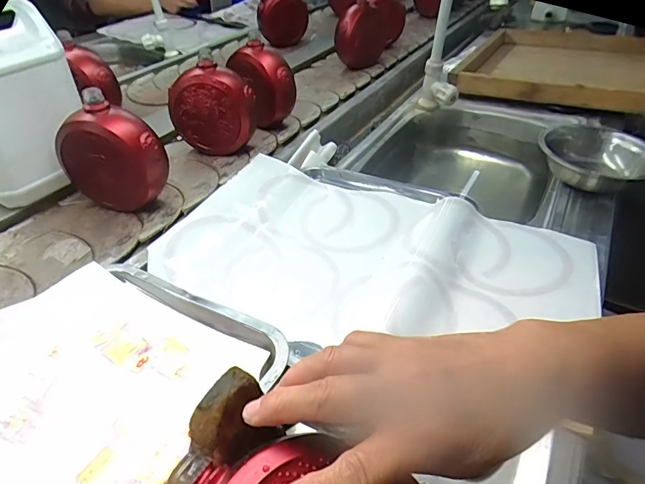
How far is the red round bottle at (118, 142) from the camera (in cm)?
58.2
